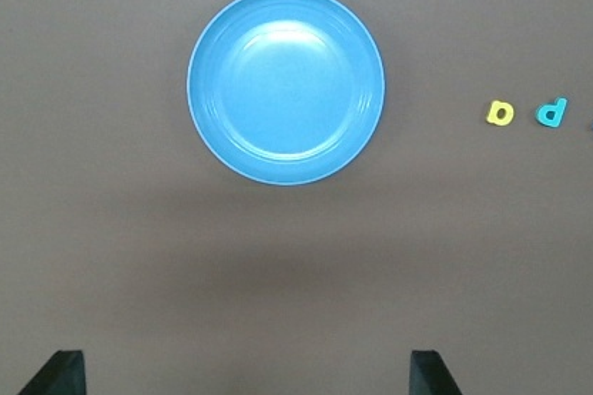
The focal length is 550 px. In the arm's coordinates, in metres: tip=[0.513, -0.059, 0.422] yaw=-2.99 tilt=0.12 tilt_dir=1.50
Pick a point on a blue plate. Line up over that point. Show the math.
Blue plate: pixel (285, 86)
Going straight down, the gripper lands at: (284, 130)
Gap right in the image ~ 0.001 m
Gap up in the image ~ 0.046 m
Image right, in the arm's axes = (cos(yaw), sin(yaw)) = (cos(-2.99), sin(-2.99)) = (-0.989, -0.151)
Image up, in the arm's axes = (-sin(yaw), cos(yaw)) = (0.151, -0.989)
Move = gap right * image right + gap up * image up = 0.001 * (-0.989, -0.151) + 0.046 * (0.151, -0.989) = (0.006, -0.046) m
Goal = tip + move = (0.513, -0.059) + (0.006, -0.046) = (0.519, -0.105) m
Length of the move = sqrt(0.006**2 + (-0.046)**2) = 0.046 m
Already lined up (within 0.02 m)? 0.046 >= 0.02, so no
